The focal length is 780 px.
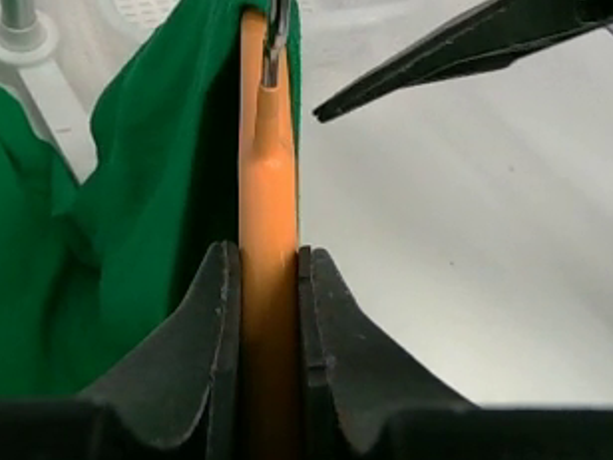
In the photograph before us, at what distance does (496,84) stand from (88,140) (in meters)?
0.38

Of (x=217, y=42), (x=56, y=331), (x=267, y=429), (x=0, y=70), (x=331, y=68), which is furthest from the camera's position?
(x=331, y=68)

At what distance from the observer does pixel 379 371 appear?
0.286 ft

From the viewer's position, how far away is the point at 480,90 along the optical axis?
2.304 feet

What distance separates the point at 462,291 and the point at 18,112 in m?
0.35

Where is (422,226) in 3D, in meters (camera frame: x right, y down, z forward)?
(0.090, -0.004, 0.611)

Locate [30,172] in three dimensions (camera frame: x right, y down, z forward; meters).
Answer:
(-0.188, -0.040, 0.523)

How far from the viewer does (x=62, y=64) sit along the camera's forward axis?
1.938 feet

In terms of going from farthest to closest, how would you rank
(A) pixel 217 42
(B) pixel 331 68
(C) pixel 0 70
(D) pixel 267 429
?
(B) pixel 331 68
(C) pixel 0 70
(A) pixel 217 42
(D) pixel 267 429

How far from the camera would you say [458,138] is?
26.23 inches

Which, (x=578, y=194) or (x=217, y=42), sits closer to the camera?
(x=217, y=42)

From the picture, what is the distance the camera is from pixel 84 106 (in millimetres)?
577

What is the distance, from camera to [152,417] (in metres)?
0.07

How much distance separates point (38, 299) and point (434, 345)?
10.72 inches

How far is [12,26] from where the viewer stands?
54.6 centimetres

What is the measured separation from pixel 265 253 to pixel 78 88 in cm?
48.9

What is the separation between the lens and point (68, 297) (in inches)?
19.53

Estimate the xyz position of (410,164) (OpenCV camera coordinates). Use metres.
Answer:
(0.085, -0.055, 0.638)

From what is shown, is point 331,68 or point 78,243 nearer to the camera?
point 78,243

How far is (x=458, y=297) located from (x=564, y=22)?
1.324 feet

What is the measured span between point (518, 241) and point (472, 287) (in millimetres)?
65

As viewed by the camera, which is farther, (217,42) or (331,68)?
(331,68)

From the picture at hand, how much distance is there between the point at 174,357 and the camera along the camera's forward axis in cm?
9.2
